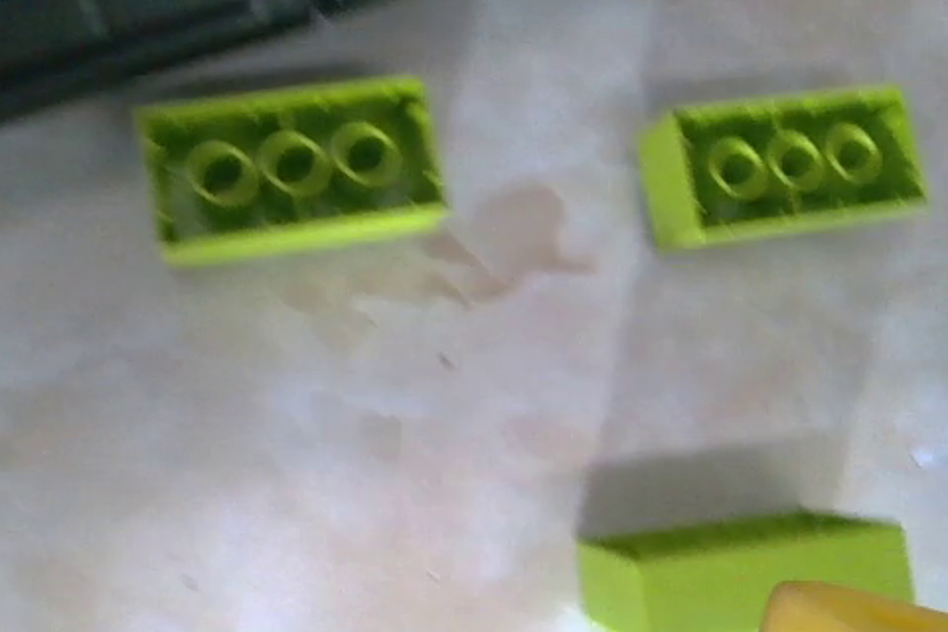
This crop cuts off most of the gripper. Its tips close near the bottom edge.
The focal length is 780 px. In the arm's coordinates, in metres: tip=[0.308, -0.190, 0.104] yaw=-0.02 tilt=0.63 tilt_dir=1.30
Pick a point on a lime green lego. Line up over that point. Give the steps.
Lime green lego: pixel (320, 164)
Spot straight below the gripper: (302, 539)
Offset right in the picture ≈ 0.000 m
Offset up in the picture ≈ 0.083 m
Picture right, in the arm's axes = (cos(yaw), sin(yaw)) = (cos(-0.02), sin(-0.02)) = (1.000, -0.020)
Picture up, in the arm's axes = (-sin(yaw), cos(yaw)) = (0.020, 1.000)
Move = offset right * picture right + offset up * picture up = 0.000 * (1.000, -0.020) + 0.083 * (0.020, 1.000) = (0.002, 0.083) m
Goal = tip + move = (0.308, -0.190) + (0.002, 0.083) = (0.310, -0.107) m
Length of the move = sqrt(0.002^2 + 0.083^2) = 0.083 m
Lined up before the move (within 0.02 m)? 0.083 >= 0.02, so no
